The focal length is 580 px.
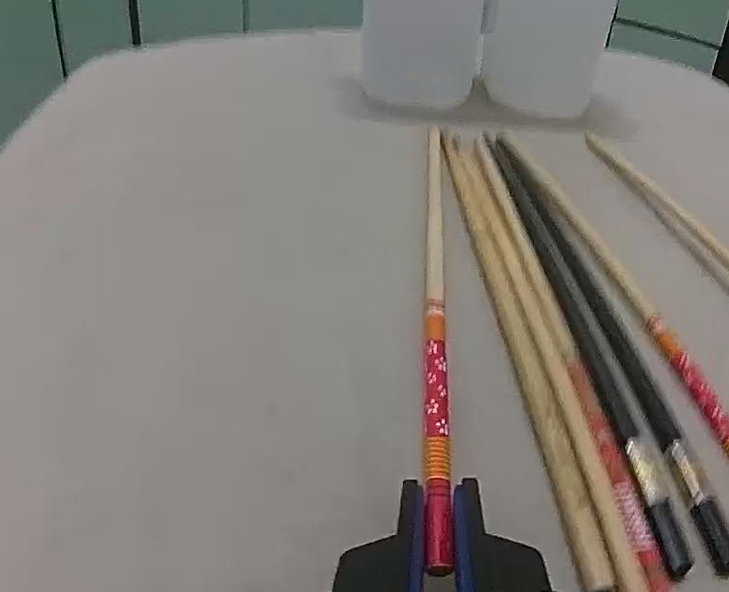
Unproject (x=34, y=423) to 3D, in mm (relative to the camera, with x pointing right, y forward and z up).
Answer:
(-103, 155, -36)

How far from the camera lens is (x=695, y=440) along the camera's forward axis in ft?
0.496

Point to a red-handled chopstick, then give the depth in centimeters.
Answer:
[437, 366], 16.2 centimeters

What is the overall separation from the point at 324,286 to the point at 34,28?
1742mm

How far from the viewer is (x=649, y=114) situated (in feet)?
1.146

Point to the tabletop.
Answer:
(77, 366)

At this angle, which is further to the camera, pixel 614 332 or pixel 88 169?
pixel 88 169

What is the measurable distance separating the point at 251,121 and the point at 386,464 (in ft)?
0.737

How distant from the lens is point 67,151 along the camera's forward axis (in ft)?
0.963

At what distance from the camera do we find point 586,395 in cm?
16.1

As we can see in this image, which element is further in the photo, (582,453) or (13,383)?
(13,383)

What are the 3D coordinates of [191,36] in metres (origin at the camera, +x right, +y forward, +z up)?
(-0.654, 1.922, 0.953)

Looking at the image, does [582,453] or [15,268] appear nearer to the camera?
[582,453]

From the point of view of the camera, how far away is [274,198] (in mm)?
247

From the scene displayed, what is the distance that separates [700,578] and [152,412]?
0.519 ft

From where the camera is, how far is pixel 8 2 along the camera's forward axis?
1.247m

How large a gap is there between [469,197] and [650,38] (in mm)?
1732

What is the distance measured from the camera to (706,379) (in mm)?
170

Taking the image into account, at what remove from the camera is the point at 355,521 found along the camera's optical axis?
0.444 ft
